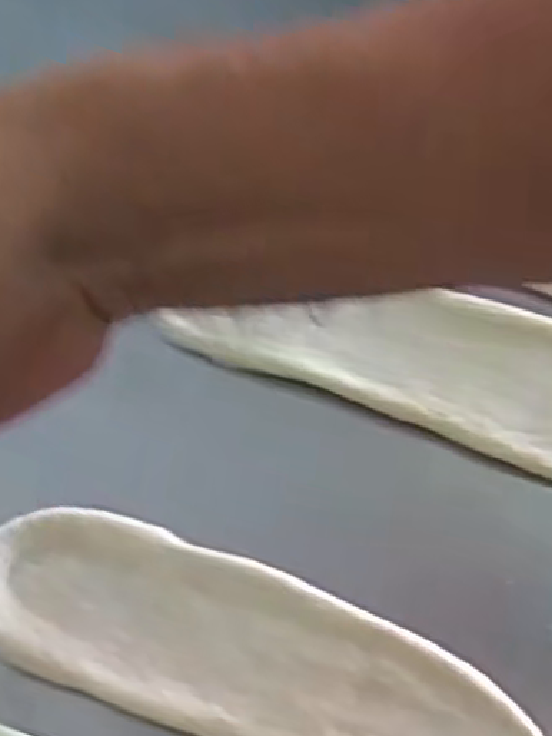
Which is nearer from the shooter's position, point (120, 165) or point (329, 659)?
point (120, 165)

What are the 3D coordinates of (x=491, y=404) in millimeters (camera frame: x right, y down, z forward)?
(95, 16, 464)

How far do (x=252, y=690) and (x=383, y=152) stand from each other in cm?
24.5

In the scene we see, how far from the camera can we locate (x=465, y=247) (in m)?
0.255

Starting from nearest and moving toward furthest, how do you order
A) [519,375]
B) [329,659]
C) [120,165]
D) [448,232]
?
1. [120,165]
2. [448,232]
3. [329,659]
4. [519,375]

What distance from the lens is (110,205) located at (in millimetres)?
224

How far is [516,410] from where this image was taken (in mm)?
461

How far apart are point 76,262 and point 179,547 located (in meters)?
0.227

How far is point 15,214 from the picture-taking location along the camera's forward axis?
0.215 metres

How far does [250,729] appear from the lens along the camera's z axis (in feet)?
1.303

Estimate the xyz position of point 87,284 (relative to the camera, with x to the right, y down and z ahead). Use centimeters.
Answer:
(-4.1, -1.8, 23.3)

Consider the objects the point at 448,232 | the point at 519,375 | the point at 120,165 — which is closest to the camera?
the point at 120,165

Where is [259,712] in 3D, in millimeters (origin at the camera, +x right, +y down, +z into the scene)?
(-6, 131, 400)

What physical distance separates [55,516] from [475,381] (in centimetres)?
19.1

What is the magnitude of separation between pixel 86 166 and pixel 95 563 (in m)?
0.250

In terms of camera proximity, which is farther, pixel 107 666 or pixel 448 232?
pixel 107 666

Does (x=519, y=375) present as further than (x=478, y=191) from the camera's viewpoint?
Yes

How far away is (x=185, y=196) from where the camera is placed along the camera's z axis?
22.8cm

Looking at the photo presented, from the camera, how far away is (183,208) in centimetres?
22.9

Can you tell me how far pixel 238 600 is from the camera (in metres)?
0.422

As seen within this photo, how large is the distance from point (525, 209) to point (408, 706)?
0.223 m

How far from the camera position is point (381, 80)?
23.1 cm

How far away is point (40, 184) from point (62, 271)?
0.020 metres
